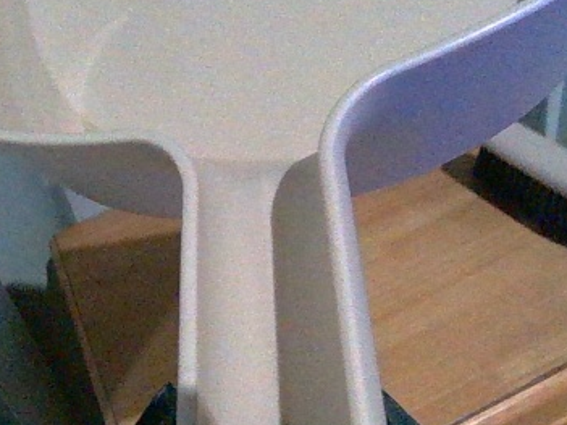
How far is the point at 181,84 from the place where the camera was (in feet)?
0.716

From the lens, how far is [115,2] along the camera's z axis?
24.4 cm

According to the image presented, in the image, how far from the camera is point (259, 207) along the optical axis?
0.121 metres

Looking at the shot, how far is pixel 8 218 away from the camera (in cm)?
64.8

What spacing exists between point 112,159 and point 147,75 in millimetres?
112

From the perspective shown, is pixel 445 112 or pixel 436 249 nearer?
pixel 445 112

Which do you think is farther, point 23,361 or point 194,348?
point 23,361

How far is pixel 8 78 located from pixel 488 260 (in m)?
0.429

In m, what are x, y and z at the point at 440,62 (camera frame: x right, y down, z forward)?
(0.024, -0.023, 0.105)

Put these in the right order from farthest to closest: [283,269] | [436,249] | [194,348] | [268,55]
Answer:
[436,249] > [268,55] > [283,269] > [194,348]

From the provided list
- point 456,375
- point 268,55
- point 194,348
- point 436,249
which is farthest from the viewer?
point 436,249

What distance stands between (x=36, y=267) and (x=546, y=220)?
51.3 cm

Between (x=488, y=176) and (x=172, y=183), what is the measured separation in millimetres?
550

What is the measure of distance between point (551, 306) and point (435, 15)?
361 millimetres

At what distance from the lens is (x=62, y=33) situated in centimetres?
24.1

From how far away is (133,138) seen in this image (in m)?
0.110

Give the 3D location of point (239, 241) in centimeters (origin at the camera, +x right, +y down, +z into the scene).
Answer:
(-0.8, 0.5, 11.5)

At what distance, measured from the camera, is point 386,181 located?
0.453ft

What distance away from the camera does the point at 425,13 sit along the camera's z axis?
0.668 feet

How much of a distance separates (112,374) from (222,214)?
0.448 meters

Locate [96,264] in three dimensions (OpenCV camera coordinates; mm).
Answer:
(-190, 52, 638)

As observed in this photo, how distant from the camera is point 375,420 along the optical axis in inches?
3.14

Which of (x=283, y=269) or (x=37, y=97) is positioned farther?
(x=37, y=97)
